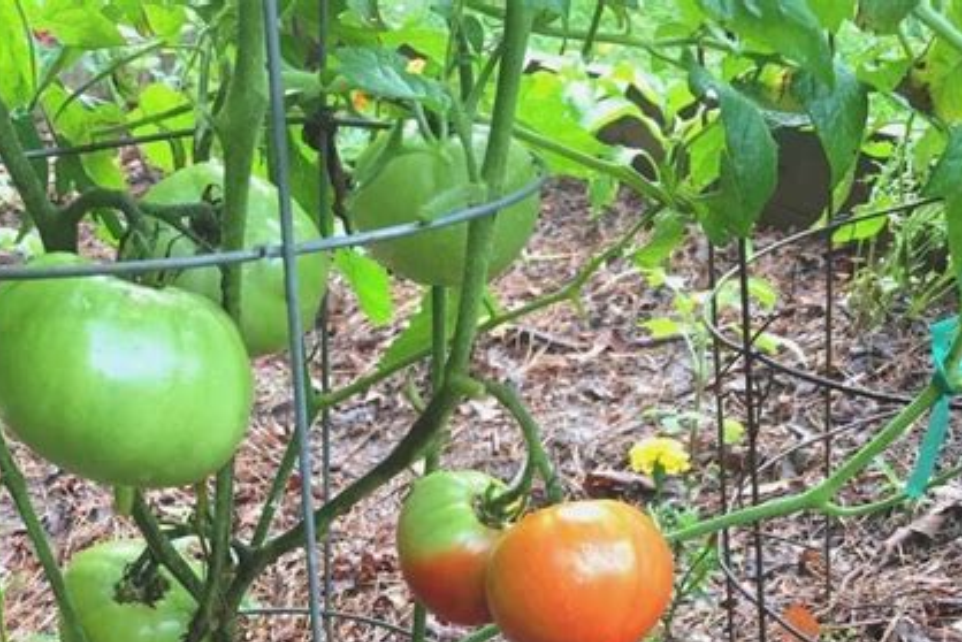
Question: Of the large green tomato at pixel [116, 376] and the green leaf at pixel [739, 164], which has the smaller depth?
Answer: large green tomato

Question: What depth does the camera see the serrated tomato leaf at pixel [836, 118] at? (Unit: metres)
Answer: 1.002

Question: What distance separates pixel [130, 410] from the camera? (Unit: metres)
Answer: 0.862

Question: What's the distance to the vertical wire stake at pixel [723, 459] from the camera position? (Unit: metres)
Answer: 1.757

